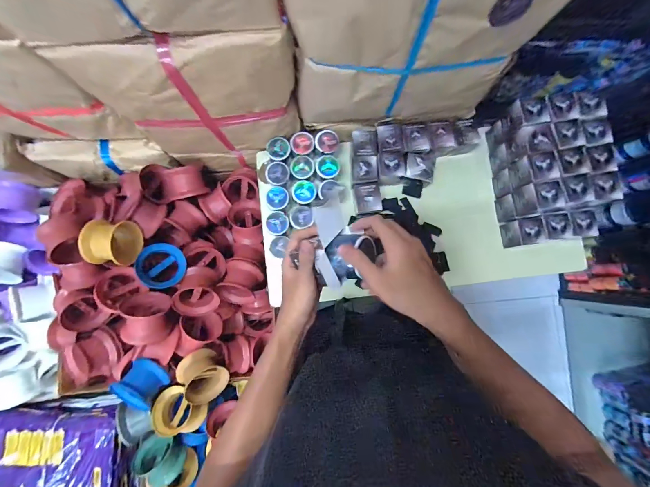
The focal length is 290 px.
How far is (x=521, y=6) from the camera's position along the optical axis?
36.8cm

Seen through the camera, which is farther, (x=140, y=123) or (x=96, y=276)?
(x=96, y=276)

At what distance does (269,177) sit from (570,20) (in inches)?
36.88

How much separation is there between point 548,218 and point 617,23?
1.972ft

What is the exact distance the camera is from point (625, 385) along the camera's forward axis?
1.225 m

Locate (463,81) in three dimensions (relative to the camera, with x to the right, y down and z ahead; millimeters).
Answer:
(263, -306, 545)

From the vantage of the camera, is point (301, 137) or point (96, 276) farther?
point (96, 276)

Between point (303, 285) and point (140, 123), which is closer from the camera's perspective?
point (303, 285)

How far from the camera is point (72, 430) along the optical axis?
0.762m

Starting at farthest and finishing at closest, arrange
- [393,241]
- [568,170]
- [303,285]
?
[568,170]
[303,285]
[393,241]

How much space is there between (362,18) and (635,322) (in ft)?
5.142

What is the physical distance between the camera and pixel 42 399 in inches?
30.83

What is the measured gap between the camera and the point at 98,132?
2.368 feet

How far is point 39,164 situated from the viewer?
0.784 metres

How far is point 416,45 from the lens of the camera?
425mm

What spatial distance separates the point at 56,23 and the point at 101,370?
2.939ft

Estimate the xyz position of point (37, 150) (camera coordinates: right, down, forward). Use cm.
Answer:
(-76.5, -24.8, 76.7)

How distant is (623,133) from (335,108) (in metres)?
1.340

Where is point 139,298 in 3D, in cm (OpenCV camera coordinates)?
(-48.5, 14.5, 75.2)

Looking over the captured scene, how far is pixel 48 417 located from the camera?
790 millimetres

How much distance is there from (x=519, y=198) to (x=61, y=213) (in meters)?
1.131

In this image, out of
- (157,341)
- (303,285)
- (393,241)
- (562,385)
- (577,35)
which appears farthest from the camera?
(562,385)

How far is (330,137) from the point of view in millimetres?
683
